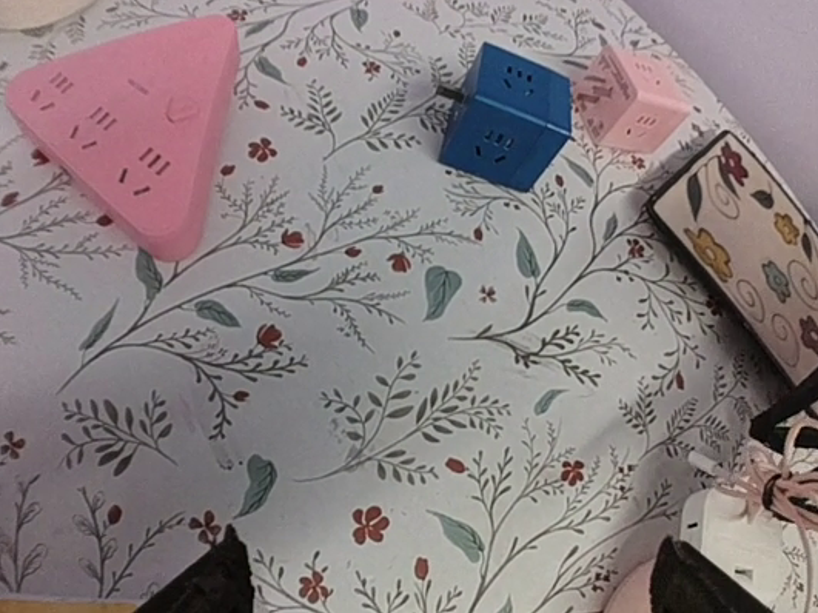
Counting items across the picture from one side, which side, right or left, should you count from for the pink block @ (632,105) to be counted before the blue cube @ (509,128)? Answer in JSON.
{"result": "right"}
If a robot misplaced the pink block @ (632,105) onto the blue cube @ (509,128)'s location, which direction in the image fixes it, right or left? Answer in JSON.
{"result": "right"}
